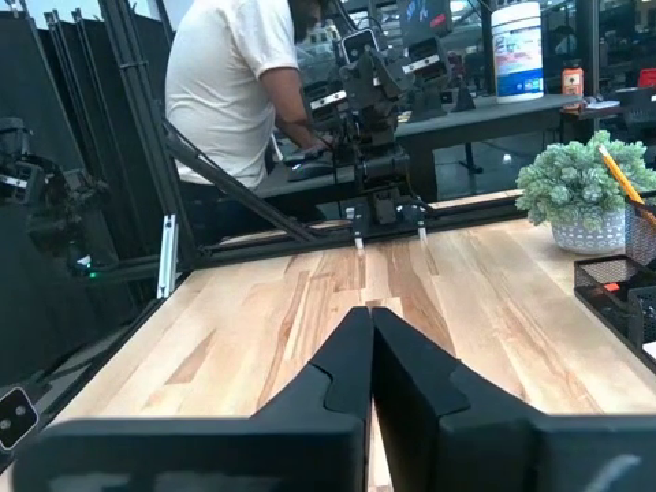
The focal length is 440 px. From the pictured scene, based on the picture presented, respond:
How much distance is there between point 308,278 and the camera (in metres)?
0.653

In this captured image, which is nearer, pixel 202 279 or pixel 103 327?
pixel 202 279

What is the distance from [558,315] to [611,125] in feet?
7.019

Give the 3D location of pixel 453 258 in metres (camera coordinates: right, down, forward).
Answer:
(0.175, 0.018, 0.619)

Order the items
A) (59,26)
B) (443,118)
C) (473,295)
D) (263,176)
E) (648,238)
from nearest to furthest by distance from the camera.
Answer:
1. (648,238)
2. (473,295)
3. (443,118)
4. (263,176)
5. (59,26)

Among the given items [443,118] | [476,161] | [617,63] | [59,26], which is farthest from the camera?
[476,161]

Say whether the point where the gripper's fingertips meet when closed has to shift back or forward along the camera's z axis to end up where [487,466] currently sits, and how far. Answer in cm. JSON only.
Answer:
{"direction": "back", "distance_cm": 6.4}

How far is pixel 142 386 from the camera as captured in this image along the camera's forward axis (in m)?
0.465

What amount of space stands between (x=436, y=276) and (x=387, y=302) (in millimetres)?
84

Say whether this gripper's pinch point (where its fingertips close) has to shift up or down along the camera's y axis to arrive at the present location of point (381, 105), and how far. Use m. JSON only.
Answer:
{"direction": "up", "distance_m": 0.201}

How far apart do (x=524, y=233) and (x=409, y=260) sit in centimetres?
17.6

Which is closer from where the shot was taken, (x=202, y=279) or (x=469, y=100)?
(x=202, y=279)

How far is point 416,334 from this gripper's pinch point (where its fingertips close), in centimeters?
2.2

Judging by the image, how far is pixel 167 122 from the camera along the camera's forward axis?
0.724 m

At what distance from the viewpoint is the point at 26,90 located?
2.181 metres

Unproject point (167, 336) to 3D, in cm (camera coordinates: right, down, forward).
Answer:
(-20.3, 11.5, 56.3)

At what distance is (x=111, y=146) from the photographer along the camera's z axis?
261.2 cm

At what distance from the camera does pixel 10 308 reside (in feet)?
6.625

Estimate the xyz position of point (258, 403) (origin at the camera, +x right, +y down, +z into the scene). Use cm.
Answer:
(-6.2, 14.2, 39.9)

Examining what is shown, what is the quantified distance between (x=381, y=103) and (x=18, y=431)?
52.2 cm

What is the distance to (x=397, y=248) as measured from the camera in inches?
27.41

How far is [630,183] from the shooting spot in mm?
443

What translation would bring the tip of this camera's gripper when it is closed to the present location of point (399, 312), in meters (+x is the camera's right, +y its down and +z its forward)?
(0.070, 0.057, 0.397)

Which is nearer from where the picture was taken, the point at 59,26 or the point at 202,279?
the point at 202,279

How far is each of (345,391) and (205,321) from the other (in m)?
0.550

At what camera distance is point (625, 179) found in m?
0.449

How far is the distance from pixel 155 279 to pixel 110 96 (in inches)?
86.98
